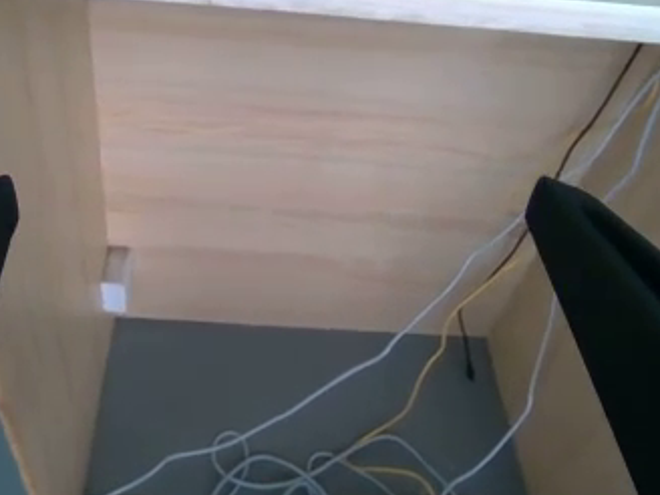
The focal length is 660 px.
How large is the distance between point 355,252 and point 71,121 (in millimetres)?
590

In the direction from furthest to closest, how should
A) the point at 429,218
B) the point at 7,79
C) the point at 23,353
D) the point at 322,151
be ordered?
the point at 429,218 > the point at 322,151 > the point at 23,353 > the point at 7,79

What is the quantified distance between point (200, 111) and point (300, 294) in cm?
49.0

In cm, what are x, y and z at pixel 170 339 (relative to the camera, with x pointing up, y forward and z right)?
(-18.4, 126.5, -32.2)

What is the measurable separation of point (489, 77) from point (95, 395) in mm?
816

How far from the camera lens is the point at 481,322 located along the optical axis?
1371 mm

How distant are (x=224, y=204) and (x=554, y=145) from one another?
1.653ft

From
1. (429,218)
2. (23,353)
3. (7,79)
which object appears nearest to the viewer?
(7,79)

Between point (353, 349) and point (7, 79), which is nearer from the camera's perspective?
point (7, 79)

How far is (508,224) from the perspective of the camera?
115.7 cm

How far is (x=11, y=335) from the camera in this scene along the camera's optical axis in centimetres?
53.6

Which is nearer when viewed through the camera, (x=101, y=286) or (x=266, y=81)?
(x=266, y=81)

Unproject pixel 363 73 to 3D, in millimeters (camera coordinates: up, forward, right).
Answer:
(226, 852, 39)

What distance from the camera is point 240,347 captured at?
128.9 cm

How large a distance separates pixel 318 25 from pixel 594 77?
15.60 inches

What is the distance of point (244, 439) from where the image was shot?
3.883 feet

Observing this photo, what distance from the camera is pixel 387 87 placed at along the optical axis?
87.7 cm

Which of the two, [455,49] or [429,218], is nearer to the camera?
[455,49]

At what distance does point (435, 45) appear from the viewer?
838mm

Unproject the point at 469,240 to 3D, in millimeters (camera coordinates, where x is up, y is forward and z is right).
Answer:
(12, 1181, 235)

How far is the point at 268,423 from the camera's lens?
1.210 meters

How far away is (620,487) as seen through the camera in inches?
40.71

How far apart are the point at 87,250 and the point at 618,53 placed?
75.9 centimetres
